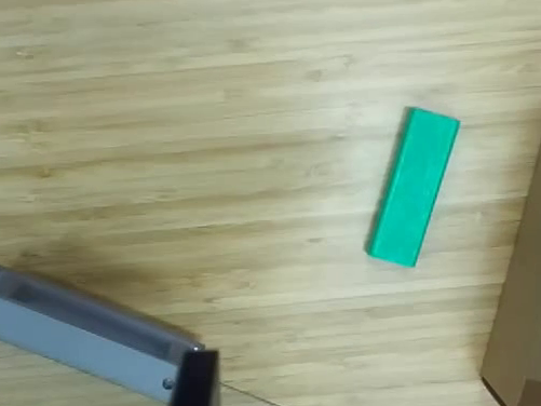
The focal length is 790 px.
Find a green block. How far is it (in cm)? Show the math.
Pixel: (429, 127)
Opposite edges: (389, 260), (435, 114)
Size in the image = sqrt((435 - 389)^2 + (260 - 114)^2) = 153 px
Actual size: about 9.0 cm
Distance from the camera = focal length * actual size / size in the image = 790 * 9.0 / 153 = 46.5 cm
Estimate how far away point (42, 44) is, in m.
0.455
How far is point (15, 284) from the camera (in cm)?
46.1
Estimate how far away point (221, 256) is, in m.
0.491
